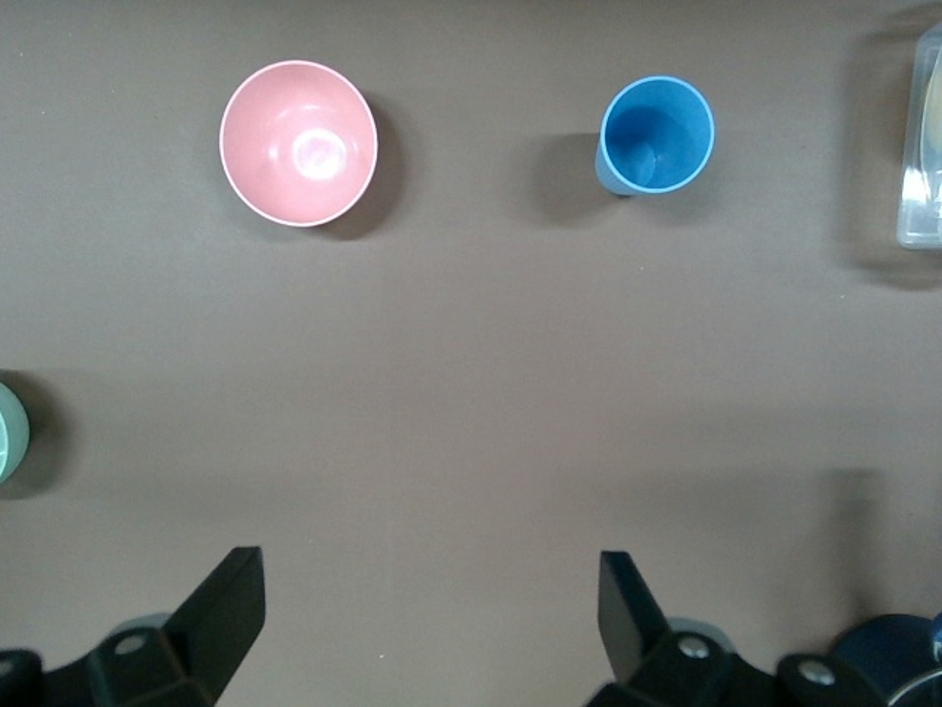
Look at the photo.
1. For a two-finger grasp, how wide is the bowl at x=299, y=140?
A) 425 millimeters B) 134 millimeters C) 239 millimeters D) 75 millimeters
B) 134 millimeters
